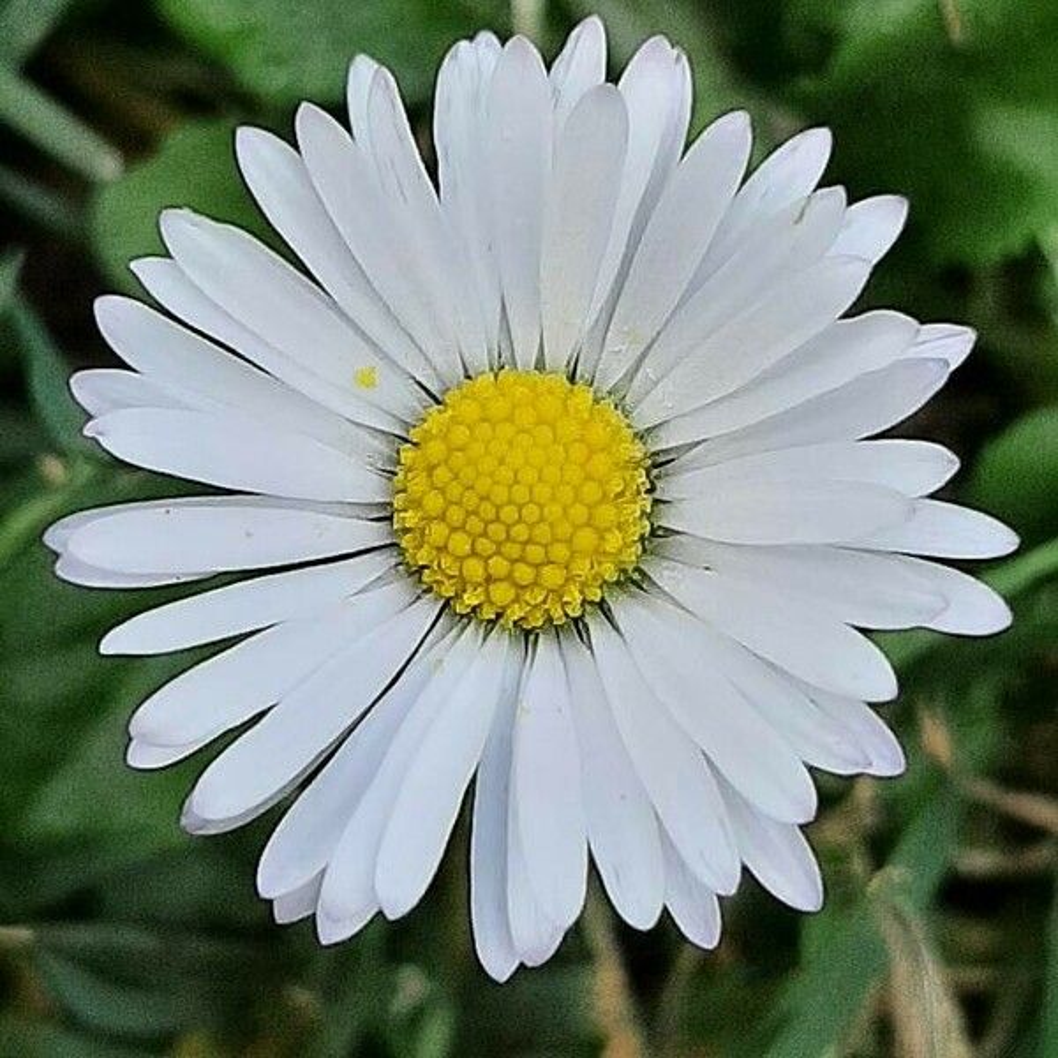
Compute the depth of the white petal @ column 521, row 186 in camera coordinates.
0.076 metres

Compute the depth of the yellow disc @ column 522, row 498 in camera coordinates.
0.078 metres

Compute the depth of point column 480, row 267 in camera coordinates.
0.079 metres

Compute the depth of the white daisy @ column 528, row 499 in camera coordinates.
0.078 metres

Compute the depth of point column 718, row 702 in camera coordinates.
0.075 metres

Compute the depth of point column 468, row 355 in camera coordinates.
0.080 metres

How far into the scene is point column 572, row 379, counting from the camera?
0.080 metres

